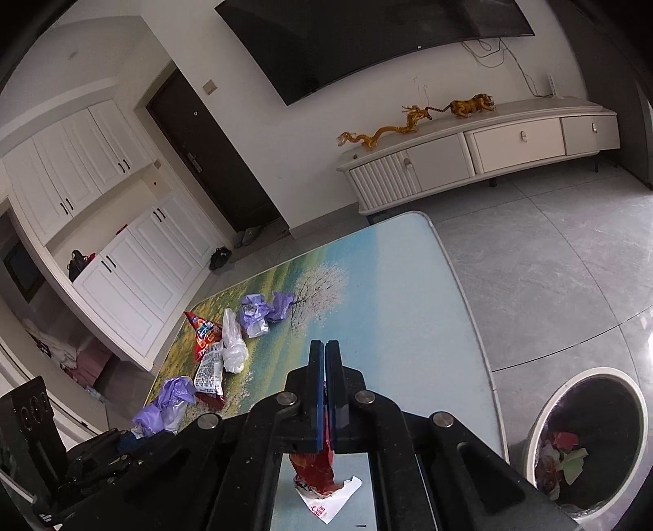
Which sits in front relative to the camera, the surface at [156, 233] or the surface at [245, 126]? surface at [245, 126]
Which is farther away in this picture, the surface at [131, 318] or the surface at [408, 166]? surface at [131, 318]
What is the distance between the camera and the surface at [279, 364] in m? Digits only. 0.29
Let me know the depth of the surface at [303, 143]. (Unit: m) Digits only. 1.30
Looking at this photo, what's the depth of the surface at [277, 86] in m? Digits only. 1.01
